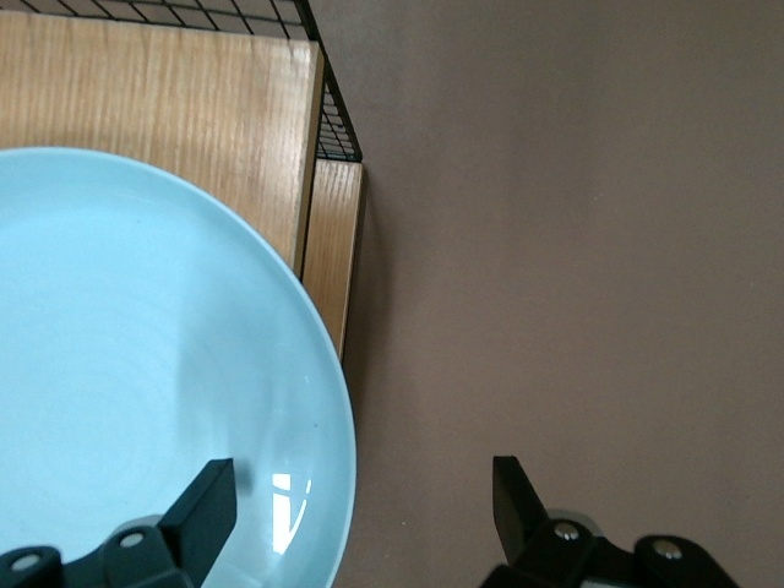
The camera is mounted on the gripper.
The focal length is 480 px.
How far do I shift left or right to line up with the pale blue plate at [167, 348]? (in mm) Maybe 64 mm left.
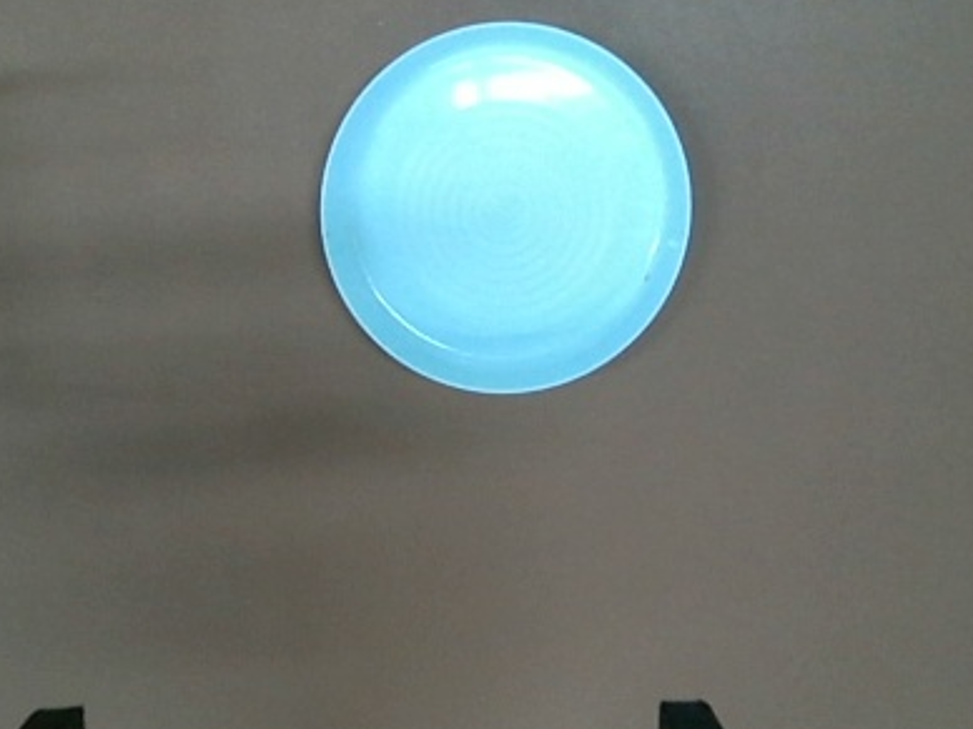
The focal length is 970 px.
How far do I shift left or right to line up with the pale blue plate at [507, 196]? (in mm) Maybe 50 mm right.
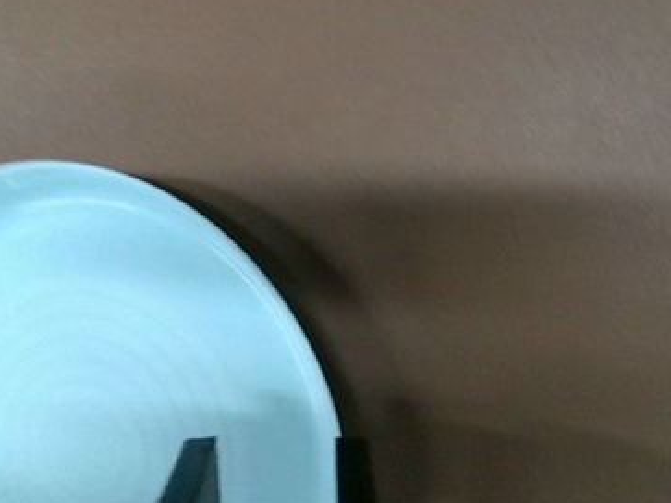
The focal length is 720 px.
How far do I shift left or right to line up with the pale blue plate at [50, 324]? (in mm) Maybe 76 mm left.
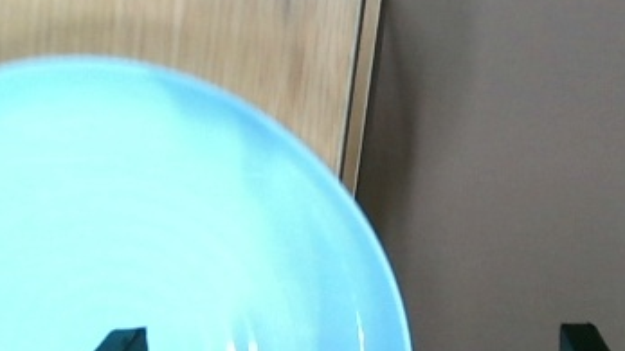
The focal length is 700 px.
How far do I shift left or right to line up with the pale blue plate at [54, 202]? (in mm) Maybe 92 mm left.
